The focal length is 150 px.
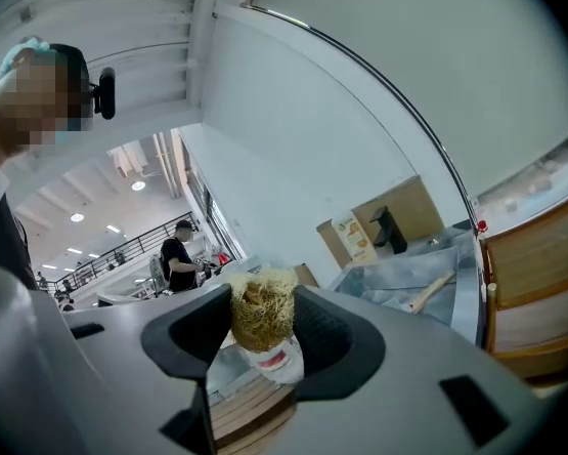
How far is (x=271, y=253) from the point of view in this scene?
1.70m

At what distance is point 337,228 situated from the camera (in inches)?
23.90

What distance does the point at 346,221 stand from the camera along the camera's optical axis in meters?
0.59

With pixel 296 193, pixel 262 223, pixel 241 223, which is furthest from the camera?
pixel 241 223

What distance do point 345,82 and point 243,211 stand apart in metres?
1.58

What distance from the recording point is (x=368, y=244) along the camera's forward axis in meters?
0.58

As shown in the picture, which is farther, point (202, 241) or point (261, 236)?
point (202, 241)

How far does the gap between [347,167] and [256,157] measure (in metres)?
0.73

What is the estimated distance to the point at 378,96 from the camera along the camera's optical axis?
1.267 feet

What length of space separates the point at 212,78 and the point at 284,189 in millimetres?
1289

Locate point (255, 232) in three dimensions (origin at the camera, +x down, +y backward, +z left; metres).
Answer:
(0.056, -1.772, 0.331)

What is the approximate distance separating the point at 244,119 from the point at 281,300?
125.9 cm

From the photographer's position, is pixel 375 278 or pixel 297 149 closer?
pixel 375 278

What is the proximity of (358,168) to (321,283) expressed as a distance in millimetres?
921

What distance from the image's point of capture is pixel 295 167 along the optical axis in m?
0.87

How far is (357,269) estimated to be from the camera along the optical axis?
633 millimetres

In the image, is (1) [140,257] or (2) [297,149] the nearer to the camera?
(2) [297,149]

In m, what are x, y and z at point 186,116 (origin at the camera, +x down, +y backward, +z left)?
(-1.269, -1.295, 1.096)

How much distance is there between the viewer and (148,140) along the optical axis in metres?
3.31

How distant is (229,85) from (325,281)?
171.3 cm

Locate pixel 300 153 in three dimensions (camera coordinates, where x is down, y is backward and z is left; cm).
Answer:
(-40.5, -79.1, -9.6)

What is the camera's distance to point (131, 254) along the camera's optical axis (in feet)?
15.53

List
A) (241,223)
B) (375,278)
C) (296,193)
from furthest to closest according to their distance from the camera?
(241,223) > (296,193) > (375,278)
